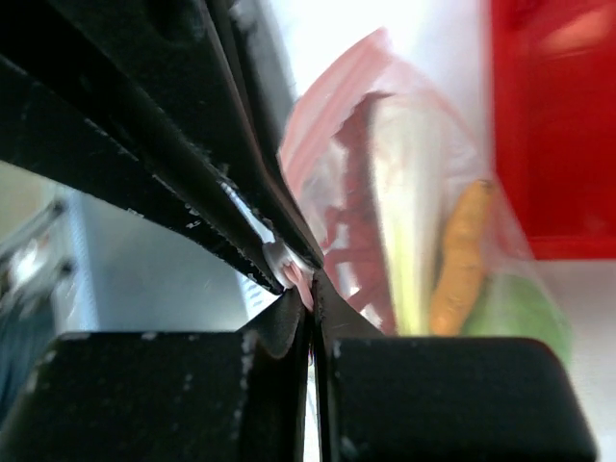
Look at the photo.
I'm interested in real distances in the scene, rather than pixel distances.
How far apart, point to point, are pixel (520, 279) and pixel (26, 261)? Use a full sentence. Between pixel (520, 279) and pixel (26, 261), the distance is 896 millimetres.
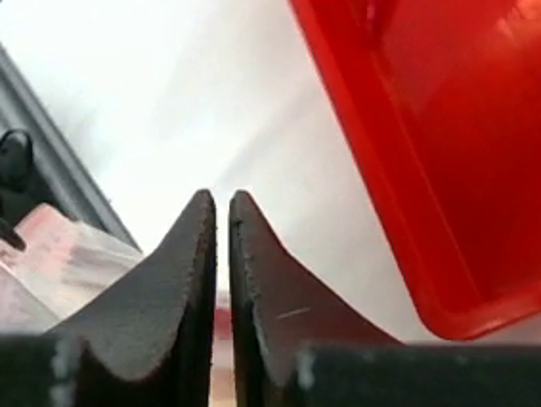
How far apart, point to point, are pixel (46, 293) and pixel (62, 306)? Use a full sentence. Between pixel (46, 293) and pixel (62, 306), the distance is 6 millimetres.
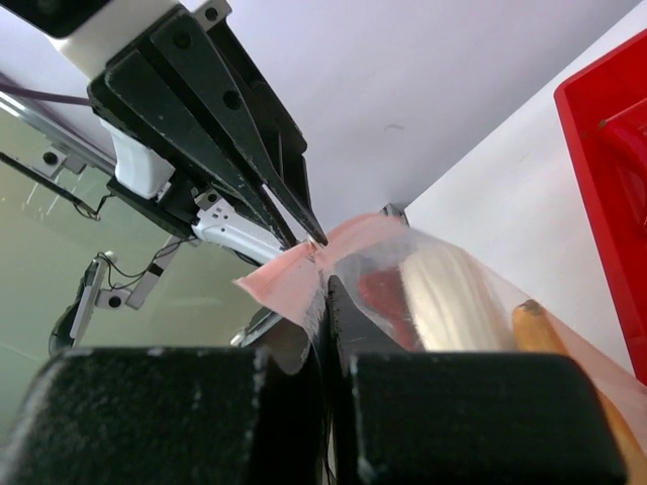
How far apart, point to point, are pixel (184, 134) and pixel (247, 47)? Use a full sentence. Between pixel (184, 134) and pixel (247, 47), the distance is 562 millimetres.
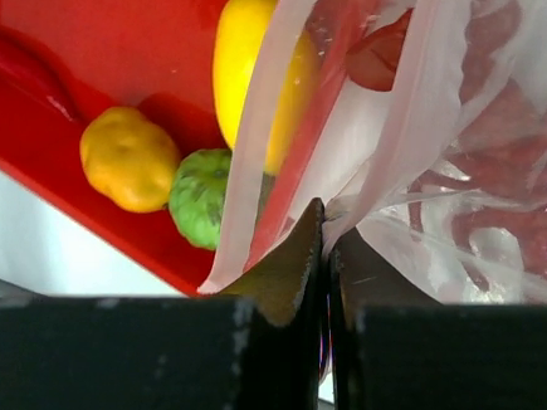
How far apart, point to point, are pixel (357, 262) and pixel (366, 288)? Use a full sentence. Between pixel (357, 262) and pixel (366, 288), the distance is 16 millimetres.
